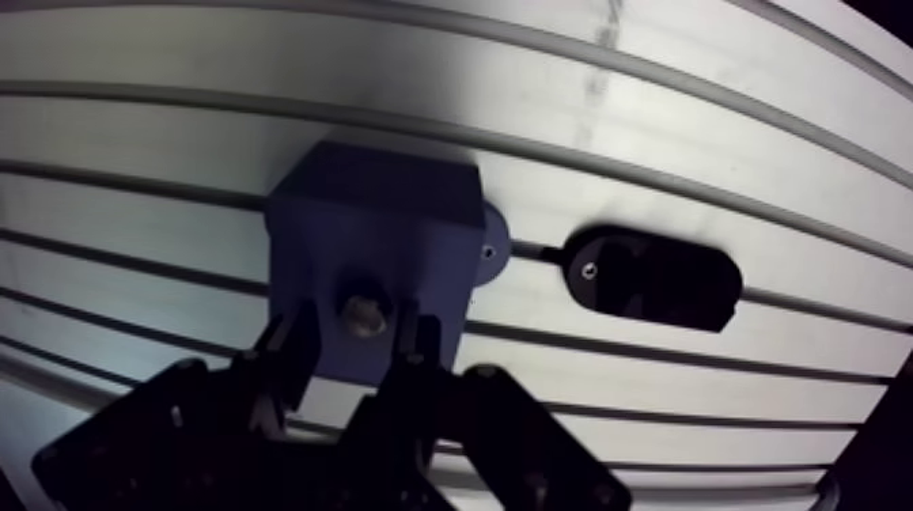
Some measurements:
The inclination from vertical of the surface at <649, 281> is 57 deg.
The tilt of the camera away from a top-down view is 27 deg.
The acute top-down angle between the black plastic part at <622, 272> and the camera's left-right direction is 1 deg.
